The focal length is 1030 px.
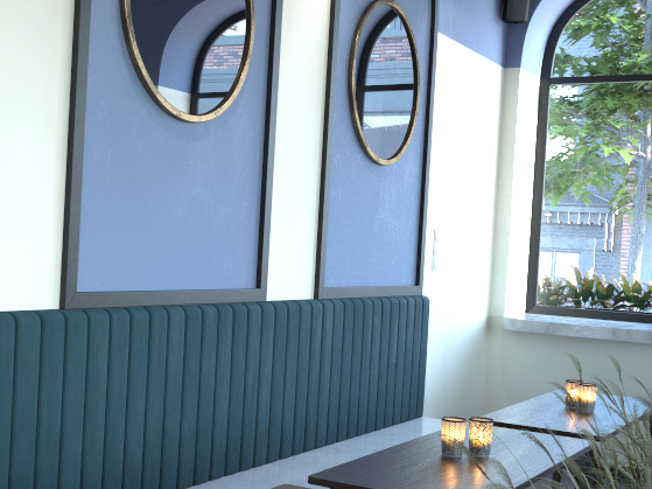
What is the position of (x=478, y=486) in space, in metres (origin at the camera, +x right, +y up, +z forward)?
(0.43, -0.68, 2.94)

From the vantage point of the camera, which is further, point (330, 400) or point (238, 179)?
point (330, 400)

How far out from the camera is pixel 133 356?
11.7 ft

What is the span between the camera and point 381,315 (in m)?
5.44

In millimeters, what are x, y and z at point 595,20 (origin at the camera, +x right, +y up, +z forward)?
(1868, 1559, 7449)

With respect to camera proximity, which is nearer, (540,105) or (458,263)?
(458,263)

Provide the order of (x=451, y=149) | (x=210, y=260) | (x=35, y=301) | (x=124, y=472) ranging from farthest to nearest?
(x=451, y=149) > (x=210, y=260) > (x=124, y=472) > (x=35, y=301)

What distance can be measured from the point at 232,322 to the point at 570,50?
170 inches

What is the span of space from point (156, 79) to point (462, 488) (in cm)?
181

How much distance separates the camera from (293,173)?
4671 mm

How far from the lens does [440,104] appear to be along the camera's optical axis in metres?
6.21

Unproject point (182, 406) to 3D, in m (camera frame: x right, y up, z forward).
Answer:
(-0.54, -0.61, 3.84)

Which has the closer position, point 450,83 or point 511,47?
point 450,83

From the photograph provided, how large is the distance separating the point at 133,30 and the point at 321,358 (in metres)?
1.92

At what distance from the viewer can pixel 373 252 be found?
5482 mm

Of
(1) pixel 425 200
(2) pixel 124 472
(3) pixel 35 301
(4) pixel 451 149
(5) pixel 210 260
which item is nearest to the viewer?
(3) pixel 35 301

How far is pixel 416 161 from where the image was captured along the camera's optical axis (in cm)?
594

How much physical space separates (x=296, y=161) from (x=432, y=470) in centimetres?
196

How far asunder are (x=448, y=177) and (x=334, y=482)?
3.75m

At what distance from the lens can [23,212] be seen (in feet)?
10.4

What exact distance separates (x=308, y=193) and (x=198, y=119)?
988 mm

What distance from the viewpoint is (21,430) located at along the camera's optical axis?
3076mm

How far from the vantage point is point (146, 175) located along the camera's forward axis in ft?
12.2
